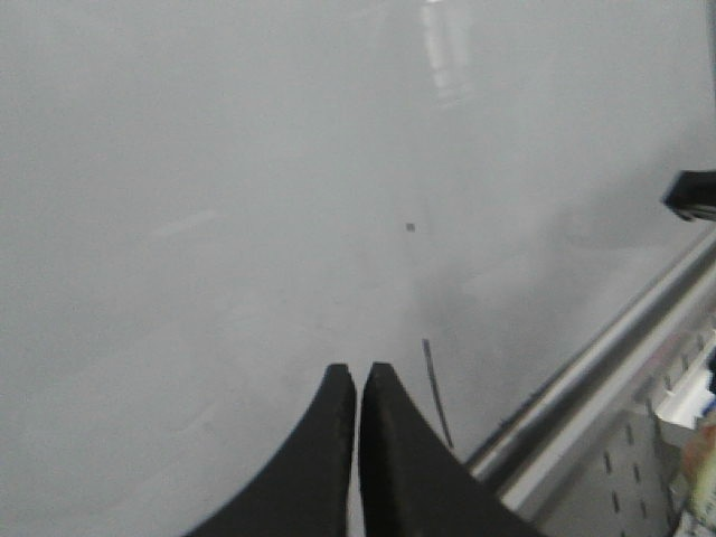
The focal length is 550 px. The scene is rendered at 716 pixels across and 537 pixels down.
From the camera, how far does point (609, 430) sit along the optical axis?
0.451 meters

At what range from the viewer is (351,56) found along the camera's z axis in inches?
10.79

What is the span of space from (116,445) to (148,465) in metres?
0.015

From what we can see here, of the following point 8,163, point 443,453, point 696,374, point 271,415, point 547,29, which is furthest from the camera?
point 696,374

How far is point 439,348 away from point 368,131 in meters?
0.128

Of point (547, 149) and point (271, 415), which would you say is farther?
point (547, 149)

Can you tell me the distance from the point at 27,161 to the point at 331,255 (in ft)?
0.429

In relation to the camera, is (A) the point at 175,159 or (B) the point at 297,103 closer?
(A) the point at 175,159

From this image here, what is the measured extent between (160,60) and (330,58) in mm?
82

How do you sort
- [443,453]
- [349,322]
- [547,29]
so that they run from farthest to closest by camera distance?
[547,29]
[349,322]
[443,453]

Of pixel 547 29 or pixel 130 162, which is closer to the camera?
pixel 130 162

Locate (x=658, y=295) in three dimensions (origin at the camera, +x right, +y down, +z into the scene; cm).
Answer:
(26.1, 4.3, 48.4)

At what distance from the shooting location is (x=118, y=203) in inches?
8.22

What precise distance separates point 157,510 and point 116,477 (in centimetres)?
2.3

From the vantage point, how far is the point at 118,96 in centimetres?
20.9

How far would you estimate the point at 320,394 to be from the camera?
96 mm

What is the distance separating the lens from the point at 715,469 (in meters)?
0.197

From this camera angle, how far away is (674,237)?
1.665 feet

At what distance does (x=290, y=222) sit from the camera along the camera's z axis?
9.98 inches

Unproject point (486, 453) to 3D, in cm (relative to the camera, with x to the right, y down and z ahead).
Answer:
(7.8, 12.7, 34.1)

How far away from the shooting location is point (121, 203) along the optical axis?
0.209m

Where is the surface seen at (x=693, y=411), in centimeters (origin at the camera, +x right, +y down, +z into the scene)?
(30.7, 15.2, 51.2)

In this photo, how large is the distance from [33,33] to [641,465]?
1.774 feet
